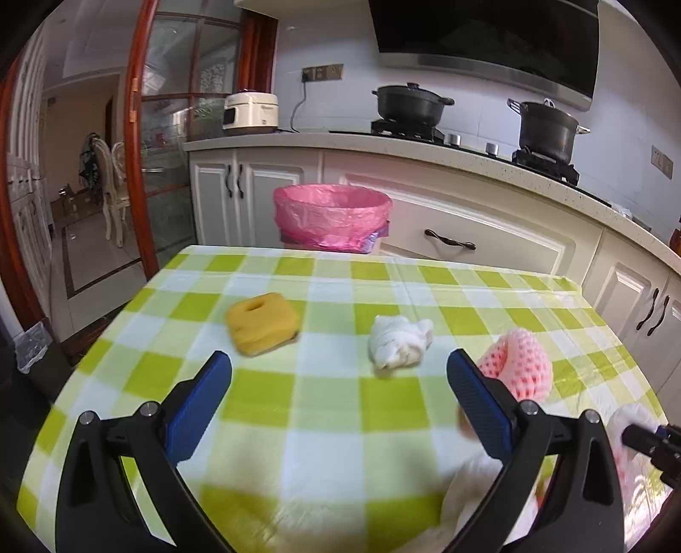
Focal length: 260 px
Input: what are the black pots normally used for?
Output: They're used for cooking food on a stove.
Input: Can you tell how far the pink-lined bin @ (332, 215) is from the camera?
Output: Around 0.438 meters.
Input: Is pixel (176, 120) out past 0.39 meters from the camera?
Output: Yes.
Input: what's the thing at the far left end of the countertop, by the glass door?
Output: It's a white countertop cooker that looks like a rice cooker.
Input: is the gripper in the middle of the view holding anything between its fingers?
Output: no, it's open and empty
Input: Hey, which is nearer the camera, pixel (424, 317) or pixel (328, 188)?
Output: Pixel (424, 317).
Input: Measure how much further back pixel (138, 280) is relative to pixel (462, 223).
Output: Around 0.820 meters.
